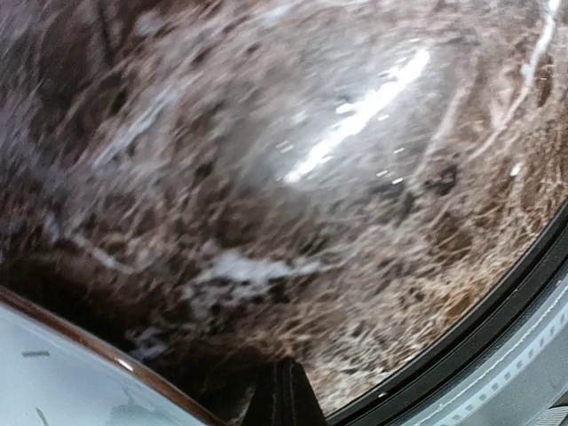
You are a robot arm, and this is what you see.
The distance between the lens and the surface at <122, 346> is 0.08 metres.
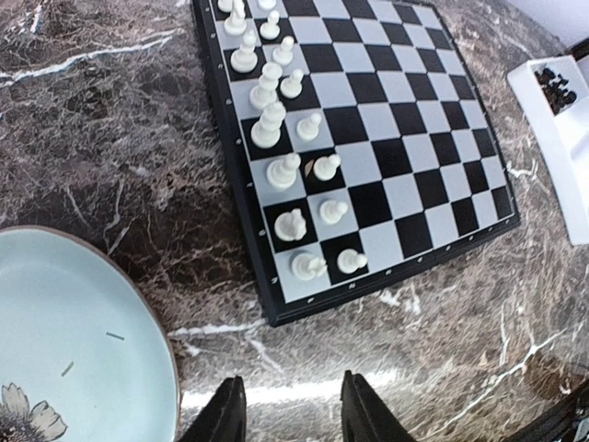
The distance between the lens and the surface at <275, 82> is 0.20 metres.
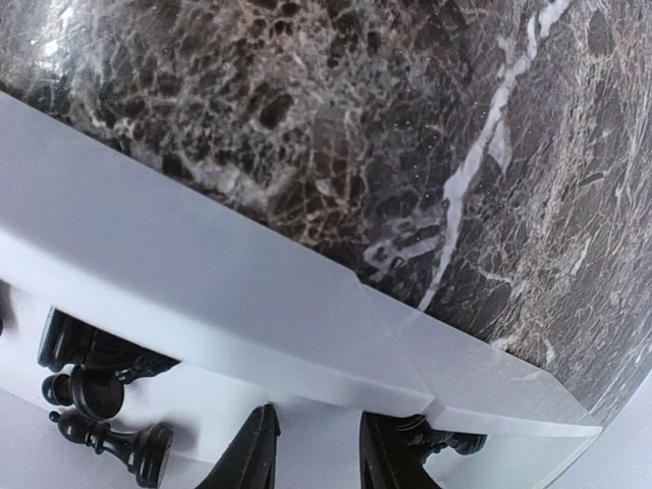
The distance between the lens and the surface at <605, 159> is 0.09 metres.
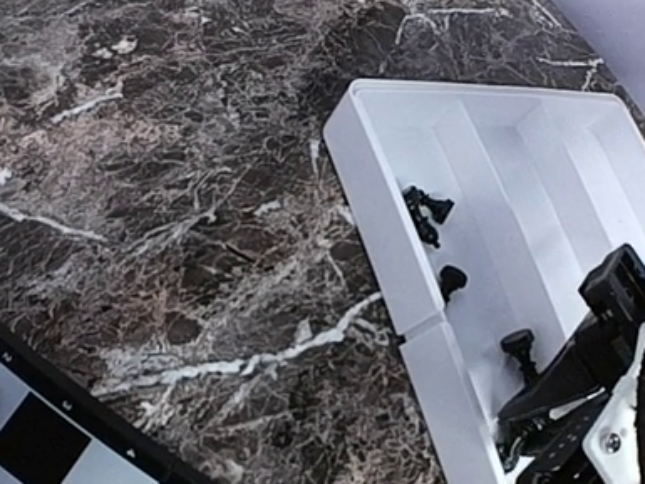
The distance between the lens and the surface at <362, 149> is 0.30 metres.
